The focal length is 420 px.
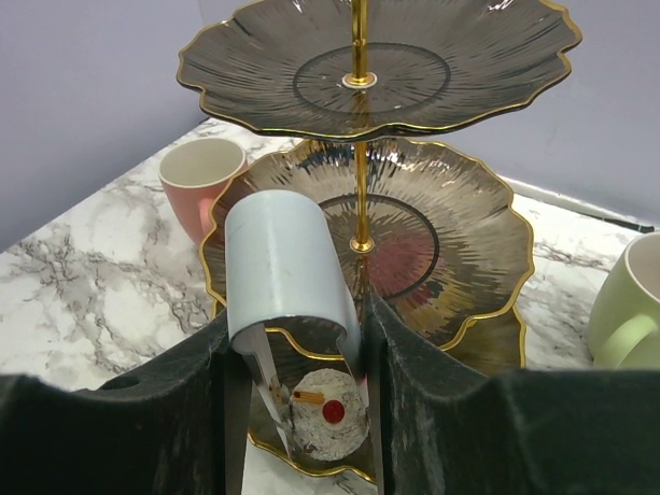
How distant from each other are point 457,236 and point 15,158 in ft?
1.659

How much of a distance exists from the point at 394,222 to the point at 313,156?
0.083 meters

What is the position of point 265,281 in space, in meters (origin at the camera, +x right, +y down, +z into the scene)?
(-0.015, 0.008, 0.101)

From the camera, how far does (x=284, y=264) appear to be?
0.104 m

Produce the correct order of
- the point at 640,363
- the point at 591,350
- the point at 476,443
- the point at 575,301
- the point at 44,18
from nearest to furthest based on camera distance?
the point at 476,443 → the point at 640,363 → the point at 591,350 → the point at 575,301 → the point at 44,18

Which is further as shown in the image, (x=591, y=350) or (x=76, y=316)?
(x=76, y=316)

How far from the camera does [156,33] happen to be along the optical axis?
1.911ft

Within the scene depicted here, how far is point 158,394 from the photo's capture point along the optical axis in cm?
6.5

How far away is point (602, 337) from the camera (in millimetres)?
311

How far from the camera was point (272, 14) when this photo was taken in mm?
222

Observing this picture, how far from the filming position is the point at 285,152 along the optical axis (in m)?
0.320

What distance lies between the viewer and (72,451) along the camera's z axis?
4.4cm

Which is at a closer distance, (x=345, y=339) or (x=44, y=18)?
(x=345, y=339)

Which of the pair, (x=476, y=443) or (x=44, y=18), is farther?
(x=44, y=18)

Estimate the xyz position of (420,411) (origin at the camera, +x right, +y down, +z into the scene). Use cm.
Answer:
(1.4, 2.5, 6.4)

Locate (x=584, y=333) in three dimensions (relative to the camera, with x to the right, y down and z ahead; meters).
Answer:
(0.221, 0.074, 0.362)

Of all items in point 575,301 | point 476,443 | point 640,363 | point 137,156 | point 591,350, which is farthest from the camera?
point 137,156

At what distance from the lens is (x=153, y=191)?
53.3cm

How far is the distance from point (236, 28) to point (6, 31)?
1.269 ft

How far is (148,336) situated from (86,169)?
0.306 metres

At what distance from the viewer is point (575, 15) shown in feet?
1.280
